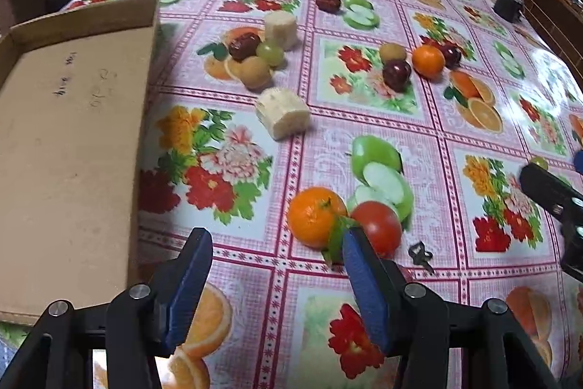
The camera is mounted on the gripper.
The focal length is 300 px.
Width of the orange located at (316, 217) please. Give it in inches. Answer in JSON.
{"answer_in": 1.1}
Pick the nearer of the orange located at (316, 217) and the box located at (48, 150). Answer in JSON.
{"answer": "orange"}
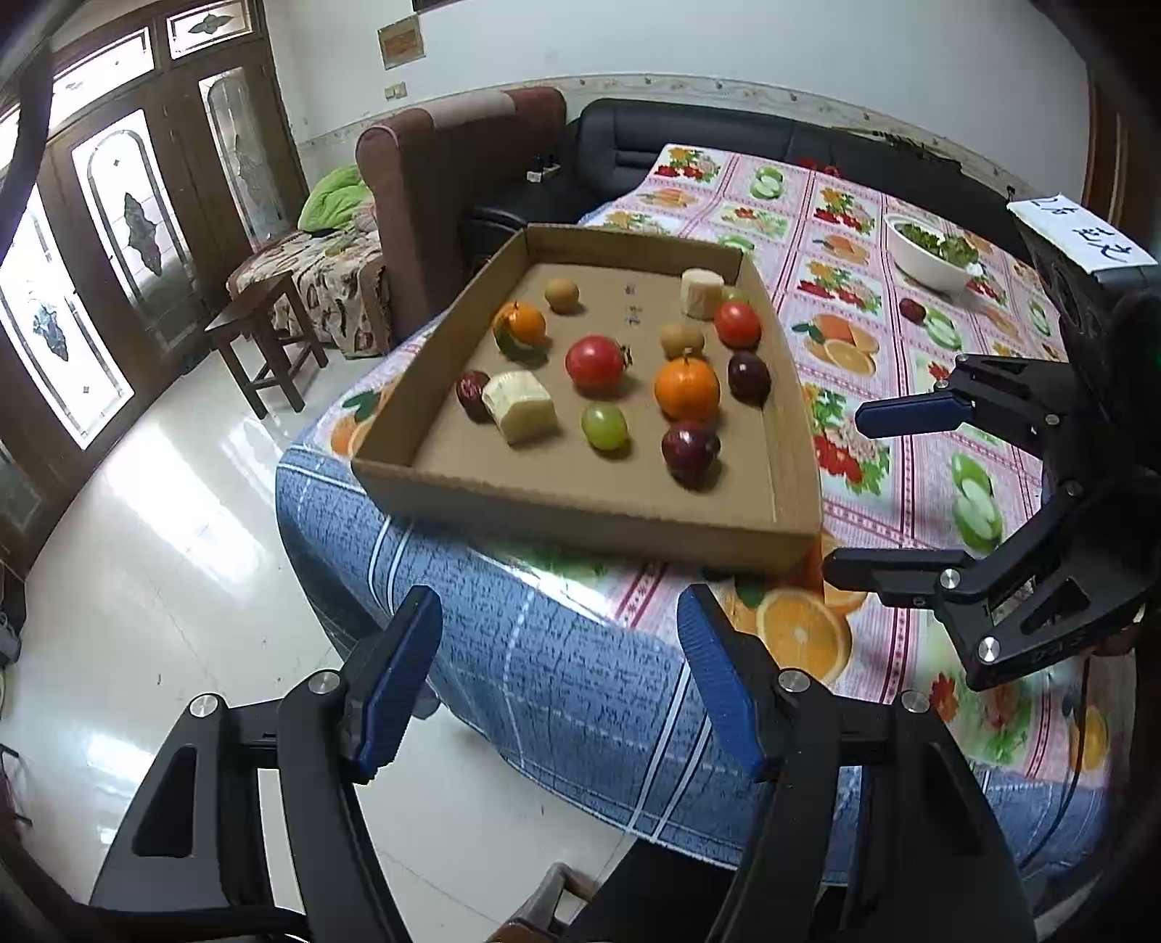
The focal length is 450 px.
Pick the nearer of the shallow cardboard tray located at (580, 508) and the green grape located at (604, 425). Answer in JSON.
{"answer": "shallow cardboard tray"}
